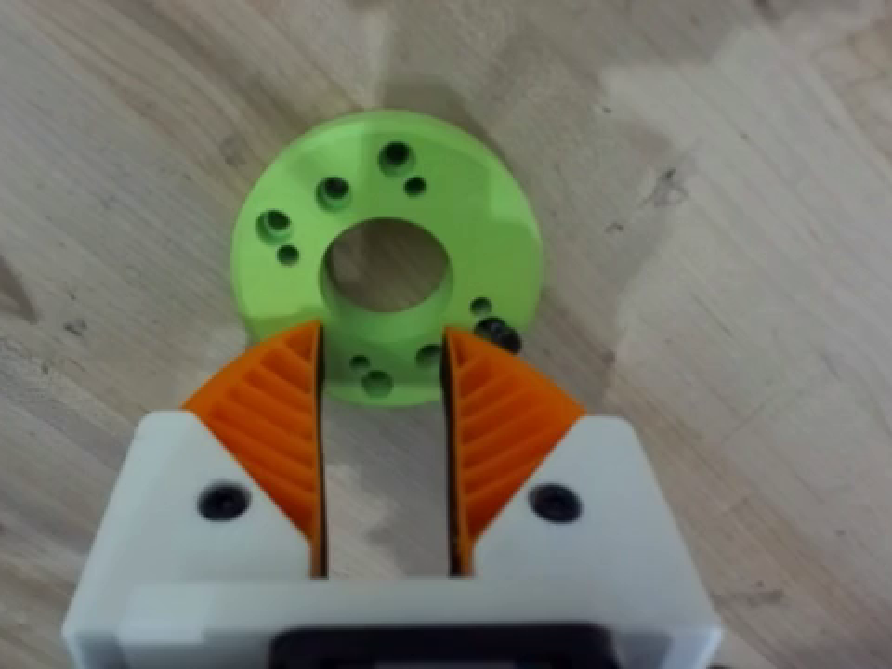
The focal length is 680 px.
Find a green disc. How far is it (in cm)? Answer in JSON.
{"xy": [387, 164], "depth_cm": 19.3}
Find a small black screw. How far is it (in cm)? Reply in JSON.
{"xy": [556, 504], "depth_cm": 13.8}
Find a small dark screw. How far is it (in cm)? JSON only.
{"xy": [495, 331], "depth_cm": 19.4}
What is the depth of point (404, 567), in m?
0.268
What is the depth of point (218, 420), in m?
0.163
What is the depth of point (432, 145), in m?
0.188
